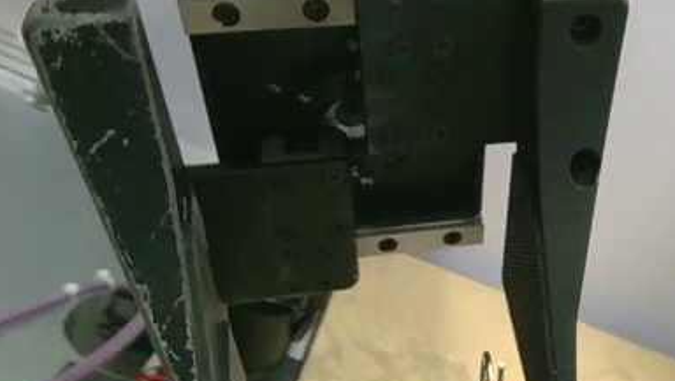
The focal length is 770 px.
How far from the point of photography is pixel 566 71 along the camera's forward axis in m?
0.169

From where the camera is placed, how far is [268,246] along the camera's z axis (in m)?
0.217

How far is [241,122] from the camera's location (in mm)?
209

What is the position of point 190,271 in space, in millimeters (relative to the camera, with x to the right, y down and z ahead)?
(-31, 18, 178)

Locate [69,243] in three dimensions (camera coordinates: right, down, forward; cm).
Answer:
(-18.9, 4.0, 60.3)

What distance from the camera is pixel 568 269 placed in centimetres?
17.5

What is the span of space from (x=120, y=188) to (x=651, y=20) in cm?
62.5

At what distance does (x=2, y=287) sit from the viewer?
53.9 centimetres

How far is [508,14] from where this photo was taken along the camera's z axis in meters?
0.180

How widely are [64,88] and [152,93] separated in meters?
0.016

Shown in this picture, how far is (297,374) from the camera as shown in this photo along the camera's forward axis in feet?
1.807

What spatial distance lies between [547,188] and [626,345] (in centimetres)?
64.9

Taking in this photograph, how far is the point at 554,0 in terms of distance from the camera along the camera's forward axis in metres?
0.164

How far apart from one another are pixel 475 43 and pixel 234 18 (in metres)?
0.056

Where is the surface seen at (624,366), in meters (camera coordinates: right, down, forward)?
(0.283, 0.174, 0.711)

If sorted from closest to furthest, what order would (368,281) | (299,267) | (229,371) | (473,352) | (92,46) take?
(92,46), (229,371), (299,267), (473,352), (368,281)

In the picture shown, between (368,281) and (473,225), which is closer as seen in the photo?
(473,225)

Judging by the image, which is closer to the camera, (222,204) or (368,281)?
(222,204)

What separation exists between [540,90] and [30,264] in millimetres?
474

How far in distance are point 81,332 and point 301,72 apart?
0.371 meters

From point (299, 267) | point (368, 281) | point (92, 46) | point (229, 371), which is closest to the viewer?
point (92, 46)

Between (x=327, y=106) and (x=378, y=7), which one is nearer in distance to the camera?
(x=378, y=7)

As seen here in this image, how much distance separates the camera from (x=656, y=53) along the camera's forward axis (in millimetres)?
687
